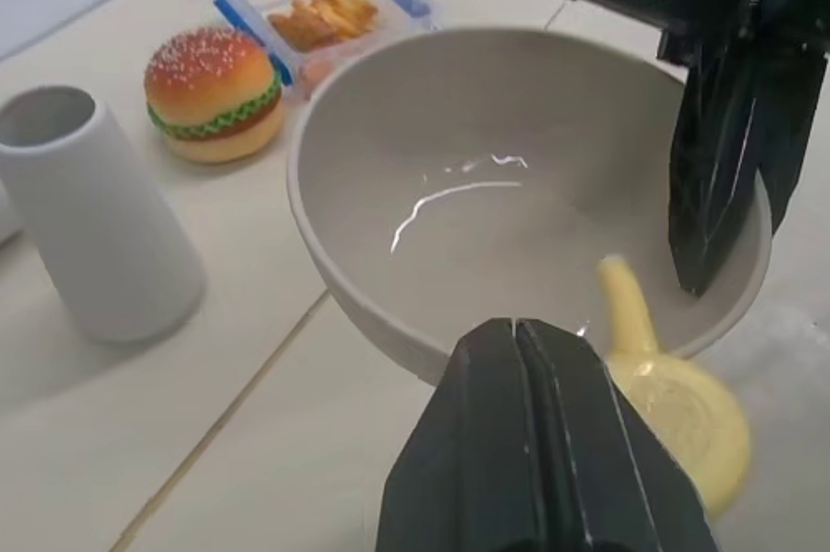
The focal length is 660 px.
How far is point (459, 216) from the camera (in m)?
0.21
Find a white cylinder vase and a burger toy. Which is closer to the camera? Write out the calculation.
White cylinder vase: at (122, 261), depth ~ 31.5 cm
Burger toy: at (213, 88), depth ~ 39.2 cm
Comparison: 31.5 < 39.2
Closer: white cylinder vase
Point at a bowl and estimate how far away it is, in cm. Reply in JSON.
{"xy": [473, 163], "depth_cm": 21.7}
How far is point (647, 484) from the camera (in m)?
0.06
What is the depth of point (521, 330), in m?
0.08
